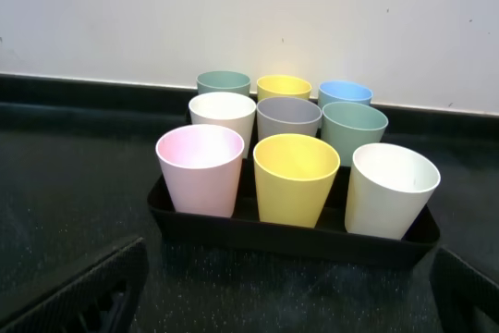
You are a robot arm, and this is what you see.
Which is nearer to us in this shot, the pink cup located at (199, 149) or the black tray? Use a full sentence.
In the depth comparison of the pink cup located at (199, 149) and the black tray, the closer one is the black tray.
